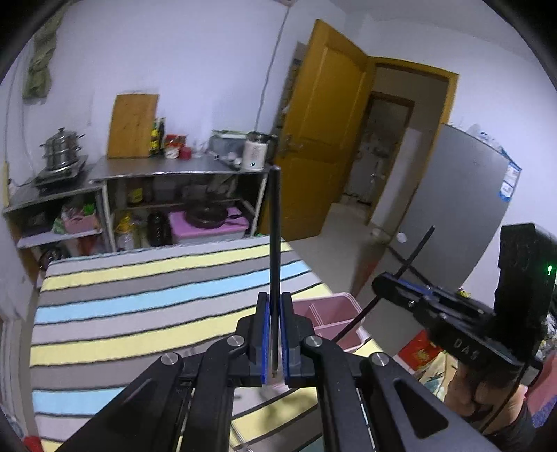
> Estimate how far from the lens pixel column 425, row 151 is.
202.7 centimetres
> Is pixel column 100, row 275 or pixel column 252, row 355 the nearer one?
Pixel column 252, row 355
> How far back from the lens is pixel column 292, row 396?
30.9 centimetres
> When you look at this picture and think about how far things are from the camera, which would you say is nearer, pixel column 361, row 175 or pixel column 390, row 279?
Pixel column 390, row 279
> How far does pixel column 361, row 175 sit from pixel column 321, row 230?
184.6 centimetres
